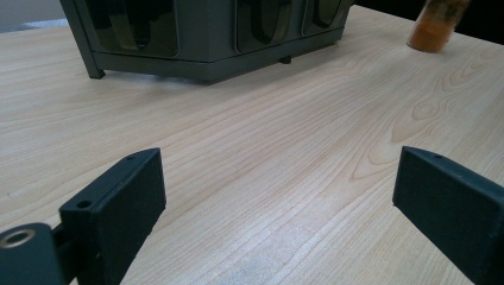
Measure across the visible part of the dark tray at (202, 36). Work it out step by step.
Real size ≈ 36.9 cm
Edge pixels: (75, 40), (338, 40)
Size in the image = 338 - 75 = 263 px
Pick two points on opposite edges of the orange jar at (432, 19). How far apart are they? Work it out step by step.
Real size ≈ 5.9 cm
Edge pixels: (419, 13), (453, 30)
Size in the image = √((453 - 419)² + (30 - 13)²) = 38 px
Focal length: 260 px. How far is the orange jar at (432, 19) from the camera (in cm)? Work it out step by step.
Depth = focal length × real size / size in the image = 260 × 5.9 / 38 = 40.4 cm
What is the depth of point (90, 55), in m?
0.279
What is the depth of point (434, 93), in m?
0.328
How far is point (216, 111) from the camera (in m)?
0.265
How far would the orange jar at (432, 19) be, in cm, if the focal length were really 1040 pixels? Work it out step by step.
Depth = focal length × real size / size in the image = 1040 × 5.9 / 38 = 161.5 cm
